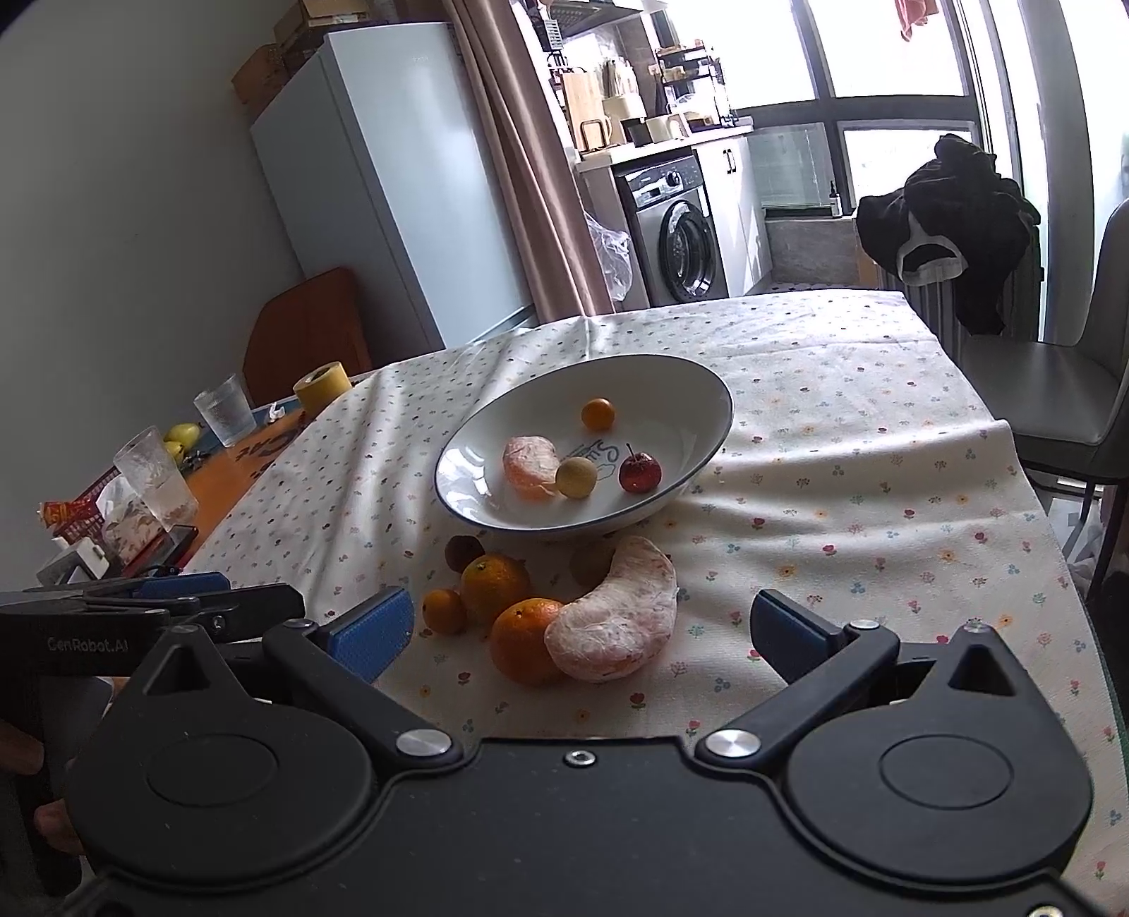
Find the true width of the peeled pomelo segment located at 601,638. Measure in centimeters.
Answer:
about 4.1 cm
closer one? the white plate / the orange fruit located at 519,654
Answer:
the orange fruit
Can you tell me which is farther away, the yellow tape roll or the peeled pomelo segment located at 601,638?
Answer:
the yellow tape roll
